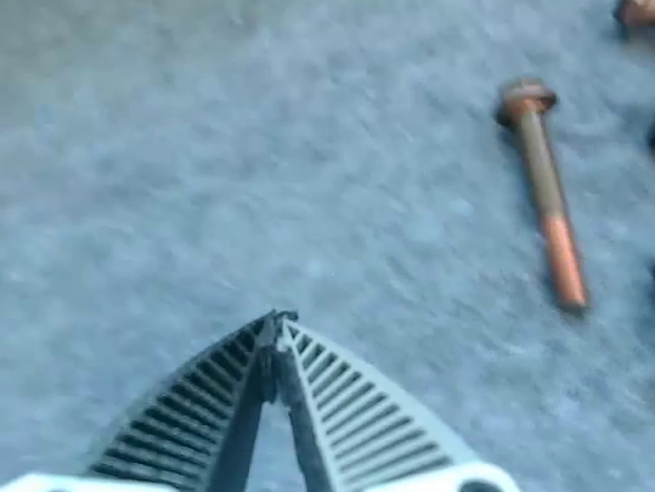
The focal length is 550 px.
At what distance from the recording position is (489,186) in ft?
0.622

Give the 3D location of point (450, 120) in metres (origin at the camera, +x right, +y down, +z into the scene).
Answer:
(0.045, -0.046, 0.202)

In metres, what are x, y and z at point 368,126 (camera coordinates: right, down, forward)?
(0.016, -0.046, 0.212)

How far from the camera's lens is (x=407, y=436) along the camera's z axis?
0.090 metres

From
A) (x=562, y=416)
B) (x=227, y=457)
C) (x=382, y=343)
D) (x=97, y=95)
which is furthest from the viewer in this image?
(x=97, y=95)

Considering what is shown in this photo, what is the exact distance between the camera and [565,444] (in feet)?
0.523

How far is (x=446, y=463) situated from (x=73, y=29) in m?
0.299

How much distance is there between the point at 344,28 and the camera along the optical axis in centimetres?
23.0

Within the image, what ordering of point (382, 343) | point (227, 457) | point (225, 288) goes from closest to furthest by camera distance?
point (227, 457) < point (382, 343) < point (225, 288)

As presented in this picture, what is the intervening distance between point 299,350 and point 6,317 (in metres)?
0.187

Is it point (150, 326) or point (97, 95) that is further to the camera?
point (97, 95)

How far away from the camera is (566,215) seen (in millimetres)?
174

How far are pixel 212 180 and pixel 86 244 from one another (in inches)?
2.58

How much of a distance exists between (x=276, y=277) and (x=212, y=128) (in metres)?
0.078

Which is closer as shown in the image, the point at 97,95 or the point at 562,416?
the point at 562,416

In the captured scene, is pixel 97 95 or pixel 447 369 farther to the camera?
pixel 97 95

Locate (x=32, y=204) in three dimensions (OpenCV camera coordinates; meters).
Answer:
(-0.143, -0.020, 0.260)

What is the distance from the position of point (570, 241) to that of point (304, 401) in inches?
4.30

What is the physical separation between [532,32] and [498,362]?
0.120m

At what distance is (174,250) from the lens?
0.224 metres

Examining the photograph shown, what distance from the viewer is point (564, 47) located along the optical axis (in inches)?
7.75

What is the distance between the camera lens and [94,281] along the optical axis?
0.764 ft

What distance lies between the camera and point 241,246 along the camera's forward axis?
21.4 cm
